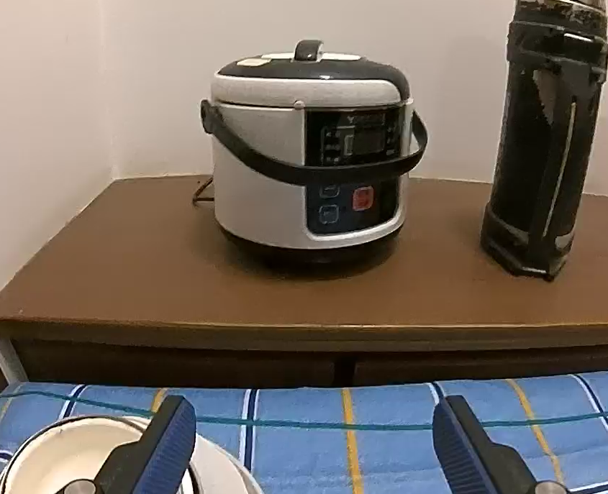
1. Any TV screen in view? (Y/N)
N
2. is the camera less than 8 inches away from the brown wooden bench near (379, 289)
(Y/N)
N
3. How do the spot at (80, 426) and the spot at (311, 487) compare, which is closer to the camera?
spot at (80, 426)
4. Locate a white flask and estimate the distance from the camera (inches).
White flask not found
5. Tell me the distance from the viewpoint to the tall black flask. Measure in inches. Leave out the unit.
14.8
